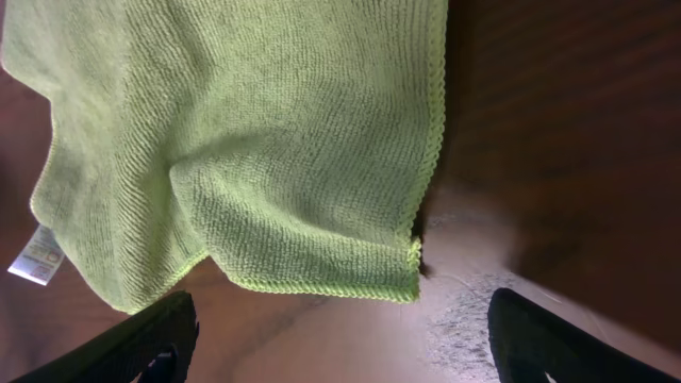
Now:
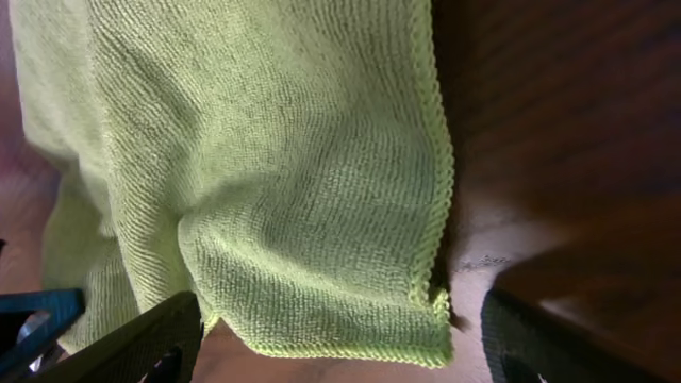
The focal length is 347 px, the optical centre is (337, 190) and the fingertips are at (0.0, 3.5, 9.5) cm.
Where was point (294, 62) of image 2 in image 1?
[319, 29]
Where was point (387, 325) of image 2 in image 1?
[365, 269]
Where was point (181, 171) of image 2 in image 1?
[184, 119]
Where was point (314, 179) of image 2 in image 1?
[321, 132]
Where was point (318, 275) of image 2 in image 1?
[315, 213]
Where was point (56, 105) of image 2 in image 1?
[50, 34]
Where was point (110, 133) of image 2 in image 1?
[127, 66]
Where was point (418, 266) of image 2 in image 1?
[406, 208]
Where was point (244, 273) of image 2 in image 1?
[237, 216]
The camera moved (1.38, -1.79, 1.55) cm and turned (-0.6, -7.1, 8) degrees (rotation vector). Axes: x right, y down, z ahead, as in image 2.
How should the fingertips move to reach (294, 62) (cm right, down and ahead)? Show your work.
Same point in image 1: (319, 29)
Lens distortion: small
Corrected for the turn = (319, 29) rotated by (0.6, 7.1, -8) degrees = (339, 26)
Disparity in x = 339 - 294 = 45 px
Pixels from centre = 339 - 337 = 2 px
Depth = (focal length * move right - pixels from centre * move ahead) / disparity = (347 * 1.38 - 2 * 1.55) / 45 = (478.86 - 3.1) / 45 = 475.76 / 45 = 10.6 cm
Right of the camera = (x - centre x) * depth / focal length = (294 - 337) * 10.6 / 347 = -1.3 cm
Down from the camera = (y - centre y) * depth / focal length = (62 - 190) * 10.6 / 347 = -3.9 cm
From the fingertips = (right, down, depth) - fingertips = (-1.3, -3.9, 10.6) - (0.0, 3.5, 9.5) = (-1.3, -7.4, 1.1) cm
Would closing now pinch that exact spot? no
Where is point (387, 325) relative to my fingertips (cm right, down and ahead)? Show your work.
Same point in image 1: (365, 269)
Lens distortion: small
Corrected for the turn = (365, 269) rotated by (0.6, 7.1, -8) degrees = (419, 259)
Disparity in y = 259 - 325 = -66 px
Pixels from centre = 259 - 190 = 69 px
Depth = (focal length * move down - pixels from centre * move ahead) / disparity = (347 * (-1.79) - 69 * 1.55) / (-66) = (-621.13 - 106.95) / (-66) = -728.08 / (-66) = 11.0 cm
Right of the camera = (x - centre x) * depth / focal length = (387 - 337) * 11.0 / 347 = 1.6 cm
Down from the camera = (y - centre y) * depth / focal length = (325 - 190) * 11.0 / 347 = 4.3 cm
From the fingertips = (right, down, depth) - fingertips = (1.6, 4.3, 11.0) - (0.0, 3.5, 9.5) = (1.6, 0.8, 1.5) cm
Would closing now pinch that exact spot? maybe
